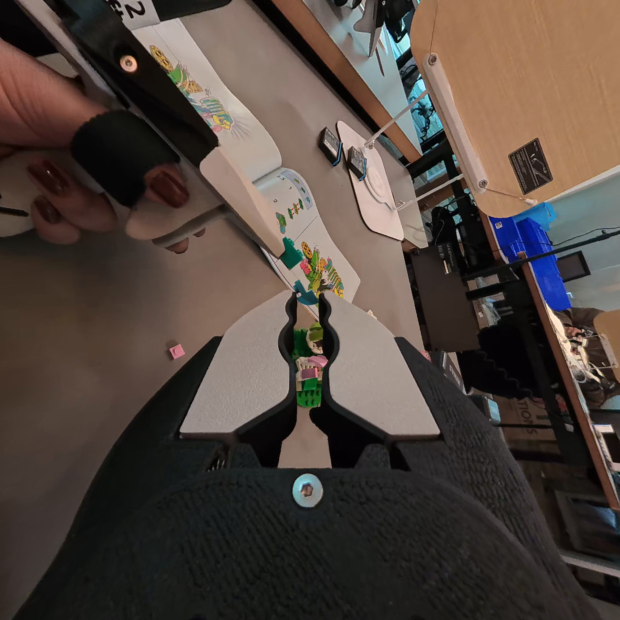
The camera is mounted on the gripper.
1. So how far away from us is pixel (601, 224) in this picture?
Around 109.6 inches
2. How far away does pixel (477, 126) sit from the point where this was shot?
Around 15.7 inches
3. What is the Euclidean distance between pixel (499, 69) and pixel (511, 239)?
Around 59.2 inches
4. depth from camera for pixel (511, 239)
Around 60.8 inches
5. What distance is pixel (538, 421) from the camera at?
Around 115.7 inches
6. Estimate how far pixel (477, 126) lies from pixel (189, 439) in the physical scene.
Around 21.3 inches
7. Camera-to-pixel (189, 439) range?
Around 2.5 inches
